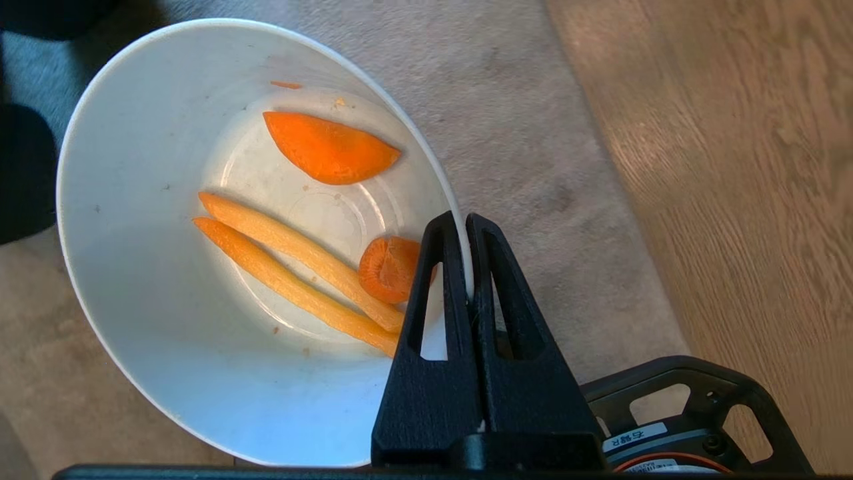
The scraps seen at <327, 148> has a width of 2 cm.
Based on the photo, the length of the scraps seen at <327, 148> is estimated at 4 cm.
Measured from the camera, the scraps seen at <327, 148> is 13 cm away.
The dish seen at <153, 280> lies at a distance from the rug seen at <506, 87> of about 66 cm.
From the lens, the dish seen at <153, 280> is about 14 cm away.
